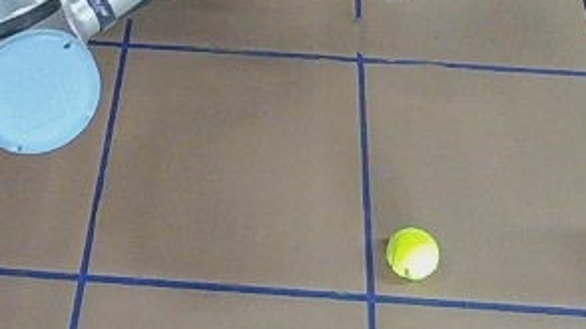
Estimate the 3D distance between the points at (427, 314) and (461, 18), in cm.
53.1
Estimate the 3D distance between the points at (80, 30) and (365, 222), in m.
0.52
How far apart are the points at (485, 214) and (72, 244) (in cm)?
59.9
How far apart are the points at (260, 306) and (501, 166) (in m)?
0.43
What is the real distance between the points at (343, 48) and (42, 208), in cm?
55.5
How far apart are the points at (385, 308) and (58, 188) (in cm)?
49.8
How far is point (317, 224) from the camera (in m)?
1.07
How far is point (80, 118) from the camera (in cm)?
67.0
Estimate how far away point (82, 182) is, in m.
1.10
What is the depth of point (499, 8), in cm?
129.9
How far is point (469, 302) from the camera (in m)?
1.00
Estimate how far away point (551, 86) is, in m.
1.21
